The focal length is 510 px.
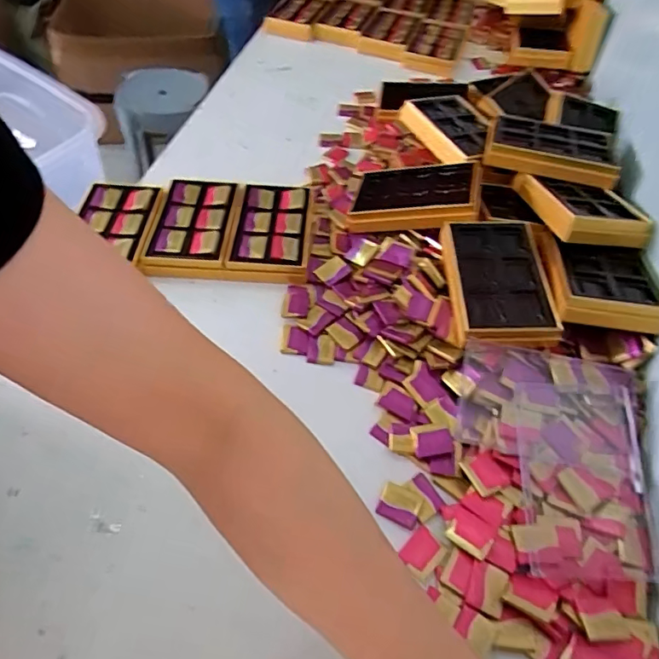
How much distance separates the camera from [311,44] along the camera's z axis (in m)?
1.138

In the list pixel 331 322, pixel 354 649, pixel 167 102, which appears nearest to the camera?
pixel 354 649

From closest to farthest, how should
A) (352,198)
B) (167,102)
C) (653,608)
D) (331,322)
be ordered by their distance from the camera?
(653,608) < (331,322) < (352,198) < (167,102)

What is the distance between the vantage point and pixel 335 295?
65.0cm

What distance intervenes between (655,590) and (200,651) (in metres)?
0.392

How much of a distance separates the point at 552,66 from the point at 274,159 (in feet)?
2.091

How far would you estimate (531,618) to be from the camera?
435 millimetres

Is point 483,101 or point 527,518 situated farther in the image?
point 483,101

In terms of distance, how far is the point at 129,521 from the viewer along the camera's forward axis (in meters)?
0.496

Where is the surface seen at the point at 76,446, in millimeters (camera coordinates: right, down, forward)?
(-262, 120, 541)

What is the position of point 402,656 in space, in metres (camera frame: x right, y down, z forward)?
(0.039, 0.173, 0.276)

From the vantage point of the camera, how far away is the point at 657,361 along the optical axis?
0.528 m

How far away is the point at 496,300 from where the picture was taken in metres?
0.561

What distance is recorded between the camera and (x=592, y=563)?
463 mm

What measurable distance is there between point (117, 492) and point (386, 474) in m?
0.266

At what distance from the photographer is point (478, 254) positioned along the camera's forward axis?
24.00 inches

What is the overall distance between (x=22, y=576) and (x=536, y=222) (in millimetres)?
689

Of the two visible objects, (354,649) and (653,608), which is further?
(653,608)

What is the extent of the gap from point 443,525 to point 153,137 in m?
1.544

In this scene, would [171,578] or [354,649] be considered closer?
[354,649]

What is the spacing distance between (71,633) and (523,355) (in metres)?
0.490

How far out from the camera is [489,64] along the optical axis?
111.9 cm

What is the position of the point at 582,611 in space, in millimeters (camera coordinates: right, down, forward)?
(211, 234, 429)
